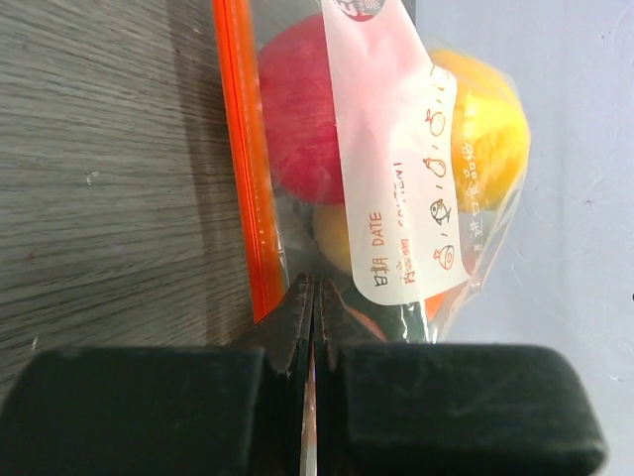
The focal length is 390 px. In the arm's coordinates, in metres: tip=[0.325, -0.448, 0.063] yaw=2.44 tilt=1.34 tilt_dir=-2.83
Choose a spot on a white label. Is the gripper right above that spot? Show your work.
White label: pixel (394, 99)
Where the gripper would land: (311, 283)
Error right in the picture ≈ -0.010 m (measured in the arm's xy plane; from this camera angle, the point appears right of the landing spot)
Error up in the picture ≈ 0.062 m
Picture right, in the arm's axes = (cos(yaw), sin(yaw)) = (cos(2.44), sin(2.44)) = (-0.764, 0.645)
Picture up, in the arm's axes = (-sin(yaw), cos(yaw)) = (-0.645, -0.764)
Move = error right × picture right + error up × picture up = -0.010 × (-0.764, 0.645) + 0.062 × (-0.645, -0.764) = (-0.032, -0.054) m
Target = tip + move = (0.325, -0.448) + (-0.032, -0.054) = (0.293, -0.502) m
Length of the move = √((-0.032)² + (-0.054)²) = 0.063 m
Lined up (within 0.02 m)? 0.063 ≥ 0.02, so no
